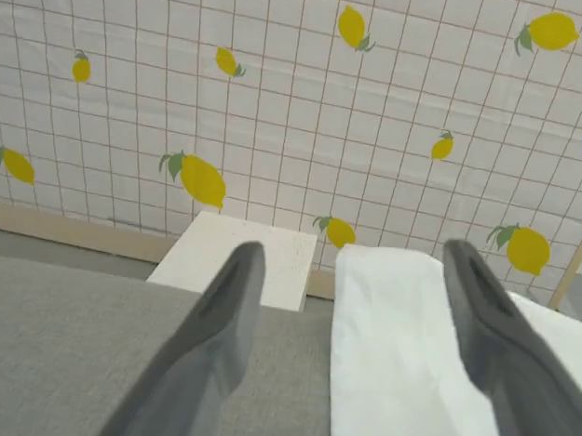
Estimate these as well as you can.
Operator: Hey, which is nearer the camera, the point at 110,379 or the point at 60,47?
(A) the point at 110,379 (B) the point at 60,47
Robot: A
Operator: Hey, which is nearer the camera, the point at 426,377 or the point at 97,283?
(A) the point at 426,377 (B) the point at 97,283
Robot: A
Operator: Hey, which is nearer the camera, the point at 548,109 or the point at 1,285?
(A) the point at 1,285 (B) the point at 548,109
Robot: A
Operator: Give the depth of the point at 489,309 relative to the camera.
(A) 2 inches (B) 1 inch (C) 3 inches (D) 5 inches
Robot: C
Operator: In three-dimensional space, how far apart are the point at 60,47 and the point at 1,285?
(A) 11 inches (B) 21 inches
Robot: B
